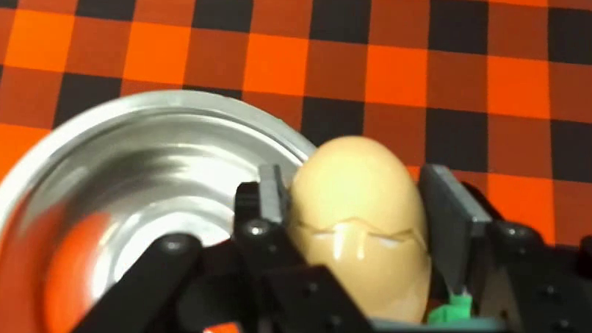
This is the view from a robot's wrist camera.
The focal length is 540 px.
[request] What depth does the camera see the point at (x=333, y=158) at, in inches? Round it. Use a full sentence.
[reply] Along the camera's viewing axis, the point at (x=333, y=158) is 6 inches out.
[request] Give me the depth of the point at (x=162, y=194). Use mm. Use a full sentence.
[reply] The camera is separated from the point at (x=162, y=194) by 330 millimetres.
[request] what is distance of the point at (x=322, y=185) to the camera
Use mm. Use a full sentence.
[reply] In camera coordinates, the point at (x=322, y=185) has a depth of 156 millimetres.
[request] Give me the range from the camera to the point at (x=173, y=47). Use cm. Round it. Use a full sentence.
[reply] Looking through the camera, the point at (x=173, y=47) is about 36 centimetres away.
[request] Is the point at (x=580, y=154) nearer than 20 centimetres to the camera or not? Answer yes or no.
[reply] No
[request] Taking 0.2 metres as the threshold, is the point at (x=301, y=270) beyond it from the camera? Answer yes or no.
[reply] No
